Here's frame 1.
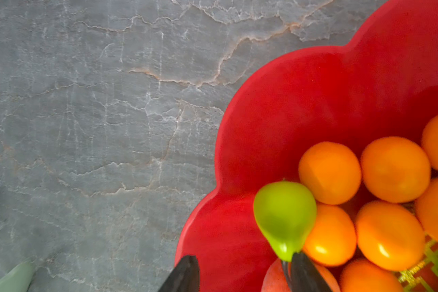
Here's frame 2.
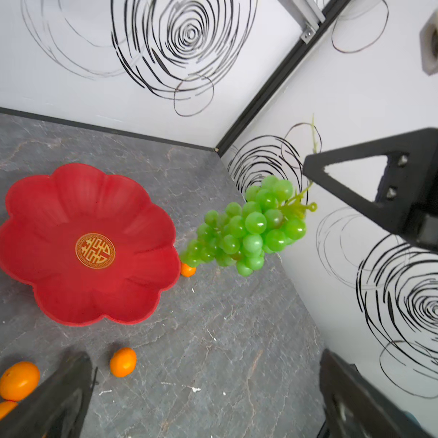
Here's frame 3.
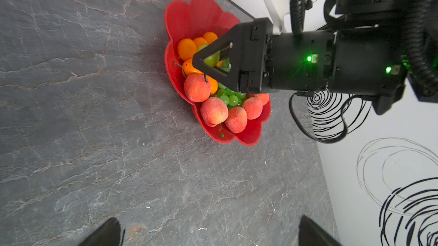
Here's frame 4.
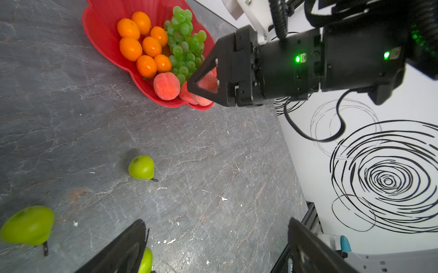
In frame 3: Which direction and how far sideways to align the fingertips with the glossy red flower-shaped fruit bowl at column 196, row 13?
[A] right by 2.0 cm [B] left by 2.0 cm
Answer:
B
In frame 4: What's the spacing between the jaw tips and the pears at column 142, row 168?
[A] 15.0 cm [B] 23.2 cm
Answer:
A
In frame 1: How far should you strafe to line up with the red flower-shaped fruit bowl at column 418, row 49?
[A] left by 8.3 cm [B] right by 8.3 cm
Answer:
B
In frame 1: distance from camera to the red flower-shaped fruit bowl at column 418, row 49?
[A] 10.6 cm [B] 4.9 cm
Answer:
A
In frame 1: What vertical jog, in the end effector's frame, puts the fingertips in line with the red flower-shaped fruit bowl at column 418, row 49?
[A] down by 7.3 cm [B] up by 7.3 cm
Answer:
B
